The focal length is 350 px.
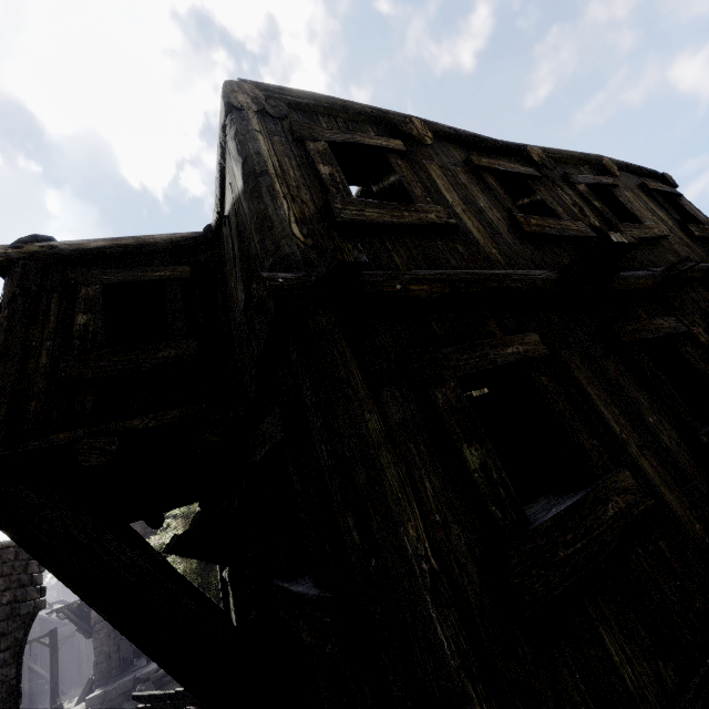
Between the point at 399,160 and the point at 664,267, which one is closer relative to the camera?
the point at 399,160

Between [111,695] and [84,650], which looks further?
[84,650]

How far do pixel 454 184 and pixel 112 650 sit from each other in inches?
1221

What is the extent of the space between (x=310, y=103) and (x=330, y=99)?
298 millimetres

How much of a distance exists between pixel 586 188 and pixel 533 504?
5.27 metres

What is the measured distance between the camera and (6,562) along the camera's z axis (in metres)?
11.7

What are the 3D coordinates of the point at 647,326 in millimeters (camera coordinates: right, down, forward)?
(2979, -287, 3604)

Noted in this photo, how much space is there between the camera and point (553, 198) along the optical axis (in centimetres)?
488

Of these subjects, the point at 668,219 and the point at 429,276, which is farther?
the point at 668,219

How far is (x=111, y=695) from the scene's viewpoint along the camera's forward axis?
19188mm

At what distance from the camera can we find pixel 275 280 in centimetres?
208

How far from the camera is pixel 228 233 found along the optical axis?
4023 mm

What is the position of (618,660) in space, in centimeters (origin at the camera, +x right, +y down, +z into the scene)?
(130, 150, 174)

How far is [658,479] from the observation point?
2566 mm

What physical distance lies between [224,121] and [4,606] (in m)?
16.2

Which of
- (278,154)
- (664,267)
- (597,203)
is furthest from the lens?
(597,203)

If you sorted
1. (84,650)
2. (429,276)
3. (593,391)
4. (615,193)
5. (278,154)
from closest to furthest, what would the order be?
(429,276), (593,391), (278,154), (615,193), (84,650)

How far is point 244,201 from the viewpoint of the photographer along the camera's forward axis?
3.05 meters

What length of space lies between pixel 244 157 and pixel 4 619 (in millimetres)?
16320

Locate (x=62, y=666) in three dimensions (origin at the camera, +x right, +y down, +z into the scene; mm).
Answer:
(-29206, 31201, 35469)

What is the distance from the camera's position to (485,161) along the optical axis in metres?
4.62

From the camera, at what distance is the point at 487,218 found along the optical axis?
12.9 ft

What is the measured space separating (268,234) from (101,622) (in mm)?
30391
